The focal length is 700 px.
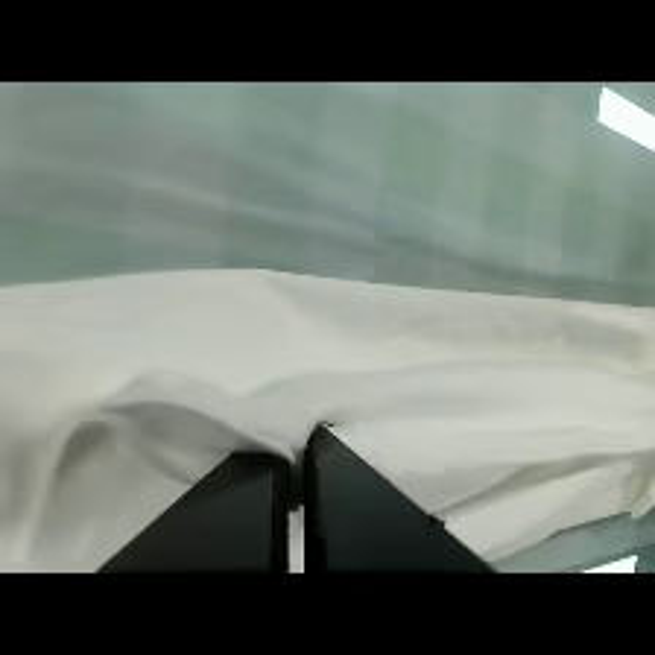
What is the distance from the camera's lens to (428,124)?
319 millimetres

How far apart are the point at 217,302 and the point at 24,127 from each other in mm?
84

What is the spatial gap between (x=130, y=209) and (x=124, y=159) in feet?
0.052

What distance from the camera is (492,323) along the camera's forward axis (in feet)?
1.182

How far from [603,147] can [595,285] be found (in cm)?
8.2

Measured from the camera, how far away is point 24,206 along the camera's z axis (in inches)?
8.19

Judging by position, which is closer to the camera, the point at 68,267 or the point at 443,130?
the point at 68,267

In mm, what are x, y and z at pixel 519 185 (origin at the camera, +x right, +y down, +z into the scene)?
(112, -80, 367)

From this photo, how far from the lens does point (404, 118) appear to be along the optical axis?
309mm

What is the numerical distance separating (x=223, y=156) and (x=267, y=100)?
0.098 ft

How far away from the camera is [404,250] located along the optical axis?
315mm

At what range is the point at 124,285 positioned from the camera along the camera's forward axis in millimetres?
230

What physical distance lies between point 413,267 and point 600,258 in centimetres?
17.0

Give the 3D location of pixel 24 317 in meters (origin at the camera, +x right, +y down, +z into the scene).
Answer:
(-0.083, -0.006, 0.207)

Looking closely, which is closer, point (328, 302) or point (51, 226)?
point (51, 226)

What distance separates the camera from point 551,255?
392mm

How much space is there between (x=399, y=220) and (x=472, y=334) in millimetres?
76

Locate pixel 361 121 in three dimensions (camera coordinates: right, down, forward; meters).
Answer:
(0.023, -0.091, 0.292)

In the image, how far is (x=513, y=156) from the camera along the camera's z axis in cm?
36.3

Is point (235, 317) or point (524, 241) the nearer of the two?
point (235, 317)

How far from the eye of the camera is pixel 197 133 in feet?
0.799
